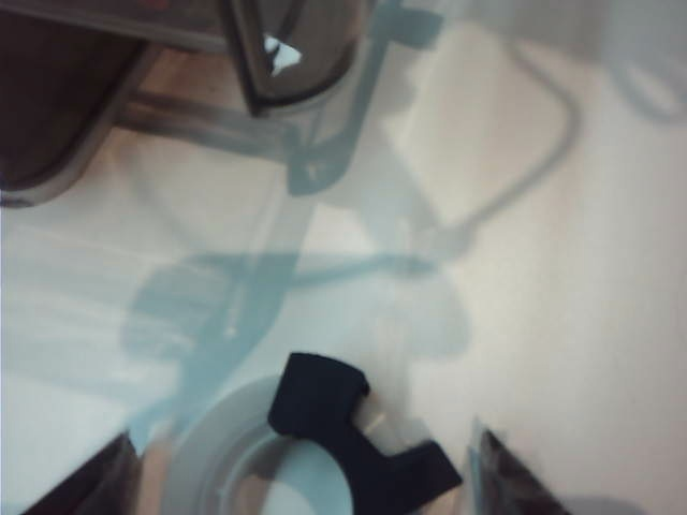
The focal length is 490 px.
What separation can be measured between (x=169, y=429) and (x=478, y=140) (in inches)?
4.45

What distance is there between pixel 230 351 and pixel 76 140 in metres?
0.08

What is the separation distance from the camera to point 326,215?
134 millimetres

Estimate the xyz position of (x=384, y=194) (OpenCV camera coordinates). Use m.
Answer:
(0.009, -0.018, 0.137)

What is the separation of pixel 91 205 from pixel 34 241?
1.7 cm

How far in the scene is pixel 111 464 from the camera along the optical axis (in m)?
0.09

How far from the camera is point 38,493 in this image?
0.10m

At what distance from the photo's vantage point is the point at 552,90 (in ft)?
0.50

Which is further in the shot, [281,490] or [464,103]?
[464,103]

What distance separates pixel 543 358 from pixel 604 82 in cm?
9.4

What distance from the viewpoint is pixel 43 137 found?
13.3 centimetres

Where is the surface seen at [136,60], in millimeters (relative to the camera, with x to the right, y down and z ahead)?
(-67, -62, 153)

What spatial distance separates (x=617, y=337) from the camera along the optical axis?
118mm

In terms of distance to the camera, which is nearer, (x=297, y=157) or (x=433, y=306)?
(x=433, y=306)

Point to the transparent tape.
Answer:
(268, 455)

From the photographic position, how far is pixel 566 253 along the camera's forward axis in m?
0.13

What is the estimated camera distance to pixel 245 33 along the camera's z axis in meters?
0.07
